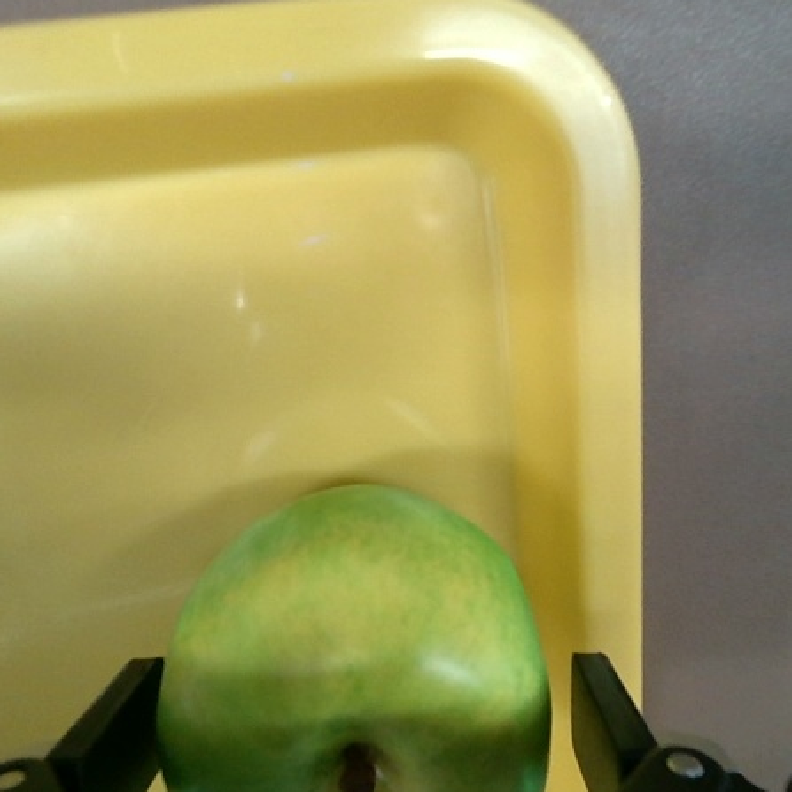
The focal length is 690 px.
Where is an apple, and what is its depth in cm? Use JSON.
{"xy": [353, 691], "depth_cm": 11.3}
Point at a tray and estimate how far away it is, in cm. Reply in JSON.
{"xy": [192, 266], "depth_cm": 15.4}
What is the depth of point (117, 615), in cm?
17.9
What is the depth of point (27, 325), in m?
0.155
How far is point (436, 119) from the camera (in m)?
0.137
